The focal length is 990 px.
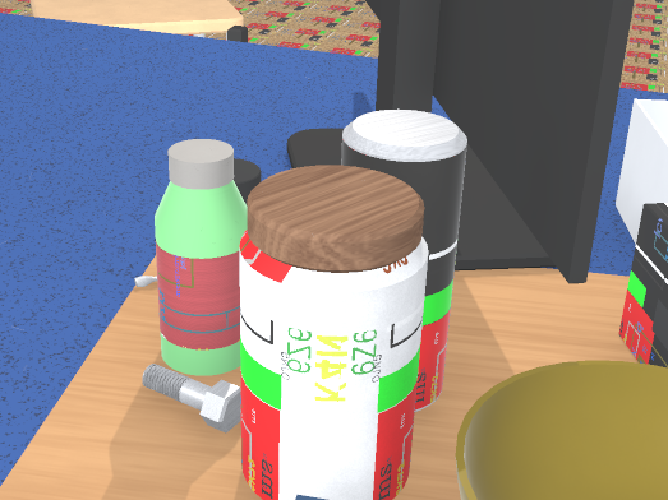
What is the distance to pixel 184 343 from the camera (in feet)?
1.57

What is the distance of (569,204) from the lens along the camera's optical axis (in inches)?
16.13

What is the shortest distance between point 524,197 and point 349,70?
50.2 centimetres

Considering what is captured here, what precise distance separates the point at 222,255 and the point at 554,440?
6.61 inches

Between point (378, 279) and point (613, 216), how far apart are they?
365 mm

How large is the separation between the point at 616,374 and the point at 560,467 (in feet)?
0.15

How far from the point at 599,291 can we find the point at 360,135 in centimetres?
22.9

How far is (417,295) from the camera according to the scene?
36.4 centimetres

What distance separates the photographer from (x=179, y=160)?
443mm

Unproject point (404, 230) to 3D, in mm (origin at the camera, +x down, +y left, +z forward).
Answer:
(-7, -25, 347)

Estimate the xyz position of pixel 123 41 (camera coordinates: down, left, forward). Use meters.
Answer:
(-0.212, 0.214, 1.003)

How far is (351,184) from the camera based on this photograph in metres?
0.38

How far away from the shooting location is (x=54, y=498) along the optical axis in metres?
0.40

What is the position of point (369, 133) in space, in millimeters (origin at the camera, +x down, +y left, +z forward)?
(-49, -15, 411)

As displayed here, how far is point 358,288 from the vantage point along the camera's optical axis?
0.34m

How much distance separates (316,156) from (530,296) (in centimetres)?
21.7

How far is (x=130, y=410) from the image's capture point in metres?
0.46

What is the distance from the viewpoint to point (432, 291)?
431mm
